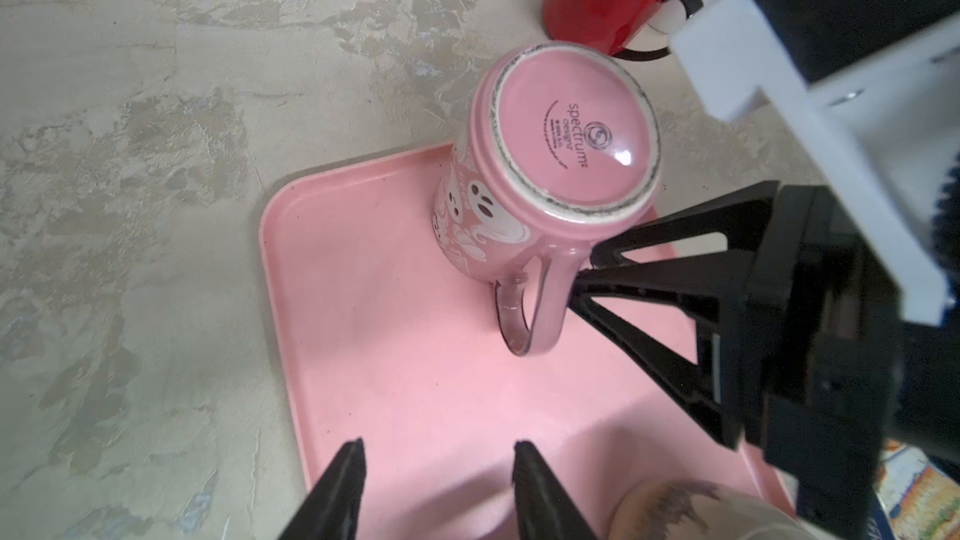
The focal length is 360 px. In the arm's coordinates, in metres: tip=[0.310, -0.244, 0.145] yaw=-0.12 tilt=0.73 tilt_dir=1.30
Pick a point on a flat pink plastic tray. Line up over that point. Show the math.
Flat pink plastic tray: pixel (391, 356)
Going straight down, the gripper lands at: (406, 368)
Gap right in the image ≈ -0.009 m
Gap up in the image ≈ 0.007 m
Image right, in the arm's axes = (cos(yaw), sin(yaw)) = (cos(-0.12), sin(-0.12)) = (0.993, -0.120)
Image up, in the arm's axes = (-sin(yaw), cos(yaw)) = (0.120, 0.993)
Move = gap right × image right + gap up × image up = -0.009 × (0.993, -0.120) + 0.007 × (0.120, 0.993) = (-0.008, 0.008) m
Target = tip + move = (0.310, -0.244) + (-0.008, 0.008) = (0.302, -0.236) m
Length of the move = √((-0.008)² + 0.008²) = 0.011 m
Lined up already (within 0.02 m)? 0.011 < 0.02, so yes
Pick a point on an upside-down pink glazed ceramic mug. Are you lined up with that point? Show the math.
Upside-down pink glazed ceramic mug: pixel (557, 134)
Going straight down, the gripper lands at: (406, 368)
Gap right in the image ≈ 0.052 m
Gap up in the image ≈ 0.093 m
Image right, in the arm's axes = (cos(yaw), sin(yaw)) = (cos(-0.12), sin(-0.12)) = (0.993, -0.120)
Image up, in the arm's axes = (-sin(yaw), cos(yaw)) = (0.120, 0.993)
Move = gap right × image right + gap up × image up = 0.052 × (0.993, -0.120) + 0.093 × (0.120, 0.993) = (0.063, 0.086) m
Target = tip + move = (0.310, -0.244) + (0.063, 0.086) = (0.373, -0.158) m
Length of the move = √(0.063² + 0.086²) = 0.107 m
Lined up (within 0.02 m)? 0.107 ≥ 0.02, so no
